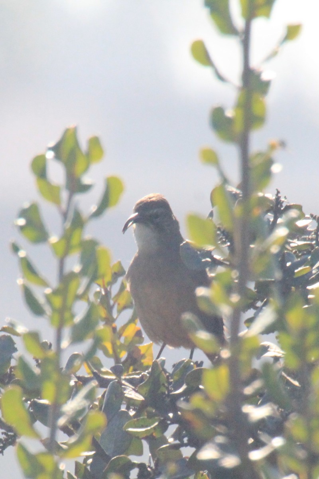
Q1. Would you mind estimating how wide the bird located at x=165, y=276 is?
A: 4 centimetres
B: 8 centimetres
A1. B: 8 centimetres

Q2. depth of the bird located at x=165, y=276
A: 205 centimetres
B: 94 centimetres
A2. B: 94 centimetres

